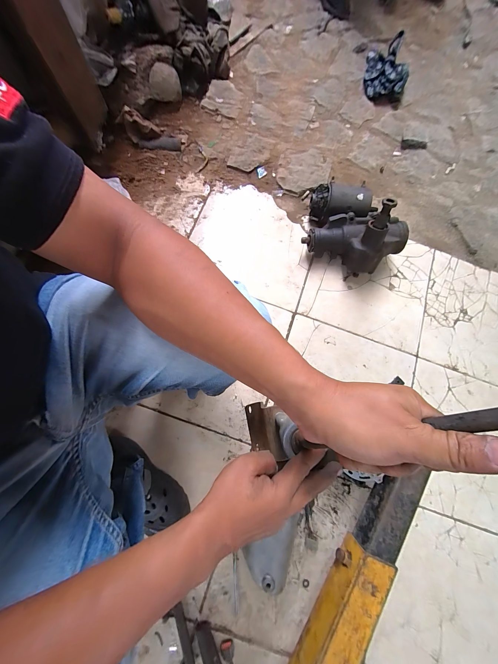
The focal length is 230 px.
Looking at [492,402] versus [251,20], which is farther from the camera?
[251,20]

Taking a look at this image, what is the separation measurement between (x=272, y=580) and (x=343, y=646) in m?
0.14

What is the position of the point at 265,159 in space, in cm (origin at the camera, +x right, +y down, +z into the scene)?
(5.4, -58.3, 77.7)

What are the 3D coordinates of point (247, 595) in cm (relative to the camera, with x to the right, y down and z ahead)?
(-0.4, 62.5, 54.5)

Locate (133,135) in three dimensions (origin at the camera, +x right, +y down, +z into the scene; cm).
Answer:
(-35.3, -60.2, 70.6)

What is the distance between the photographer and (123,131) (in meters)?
0.70

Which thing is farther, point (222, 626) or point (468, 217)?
point (468, 217)

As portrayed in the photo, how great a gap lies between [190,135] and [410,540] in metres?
1.33

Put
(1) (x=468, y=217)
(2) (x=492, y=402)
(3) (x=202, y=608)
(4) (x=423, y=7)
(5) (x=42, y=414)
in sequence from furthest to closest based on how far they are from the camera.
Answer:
(4) (x=423, y=7), (1) (x=468, y=217), (2) (x=492, y=402), (3) (x=202, y=608), (5) (x=42, y=414)

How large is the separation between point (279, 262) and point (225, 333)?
2.003 ft

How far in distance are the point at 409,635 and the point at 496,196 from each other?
127.6cm

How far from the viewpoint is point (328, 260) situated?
727 mm

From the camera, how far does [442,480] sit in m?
0.61

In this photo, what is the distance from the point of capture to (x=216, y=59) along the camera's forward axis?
737mm

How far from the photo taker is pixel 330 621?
0.42 meters

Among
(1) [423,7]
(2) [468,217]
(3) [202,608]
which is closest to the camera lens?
(3) [202,608]

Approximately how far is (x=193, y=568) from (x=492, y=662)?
88.3cm

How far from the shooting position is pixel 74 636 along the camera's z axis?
165 millimetres

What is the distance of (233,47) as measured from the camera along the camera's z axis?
2.651ft

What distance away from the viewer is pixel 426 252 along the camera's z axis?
2.461 feet

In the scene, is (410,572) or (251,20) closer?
(410,572)

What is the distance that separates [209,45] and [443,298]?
1.07m

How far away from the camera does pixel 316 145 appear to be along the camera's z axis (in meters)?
0.80
